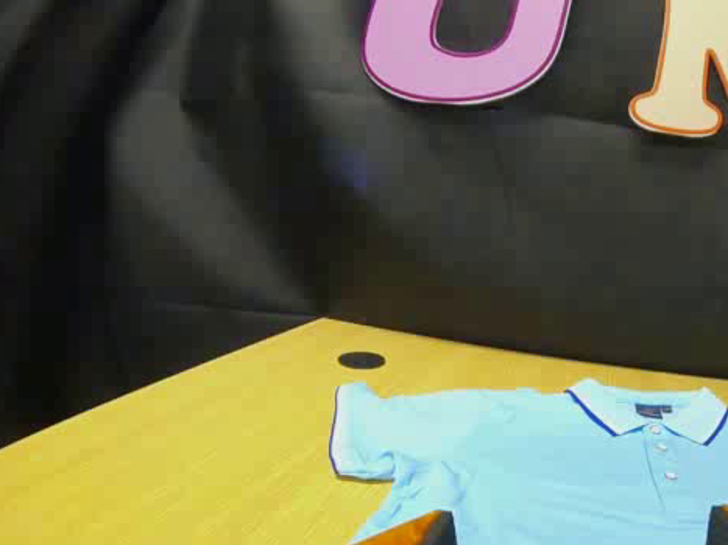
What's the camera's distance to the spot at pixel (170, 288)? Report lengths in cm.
Approx. 79.2cm

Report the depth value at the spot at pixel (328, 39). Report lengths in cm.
Approx. 65.8cm

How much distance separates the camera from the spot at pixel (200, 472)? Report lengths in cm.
Approx. 33.5cm

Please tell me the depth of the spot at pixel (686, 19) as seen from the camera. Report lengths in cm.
Approx. 45.2cm

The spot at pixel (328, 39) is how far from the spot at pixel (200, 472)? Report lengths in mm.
Approx. 618mm

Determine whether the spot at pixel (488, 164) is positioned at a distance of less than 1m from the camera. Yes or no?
Yes

